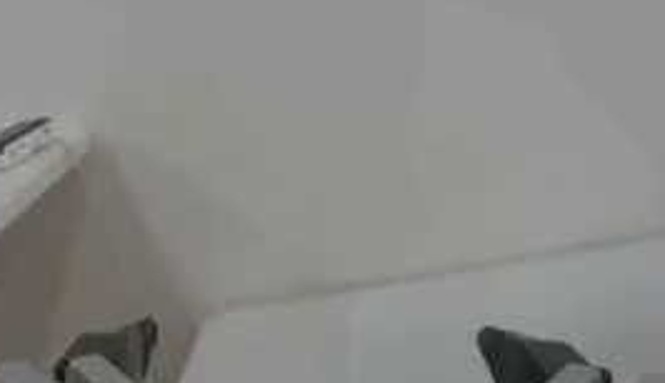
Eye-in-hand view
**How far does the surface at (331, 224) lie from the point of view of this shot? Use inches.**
Approx. 30.4 inches.

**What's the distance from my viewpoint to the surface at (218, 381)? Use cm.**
Approx. 69.2 centimeters.

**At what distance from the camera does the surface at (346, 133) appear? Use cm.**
Approx. 74.2 centimeters.

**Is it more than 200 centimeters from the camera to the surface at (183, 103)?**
No.

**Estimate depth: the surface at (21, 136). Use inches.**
Approx. 27.5 inches.

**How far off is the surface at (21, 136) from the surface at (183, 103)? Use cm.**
Approx. 14.6 centimeters.

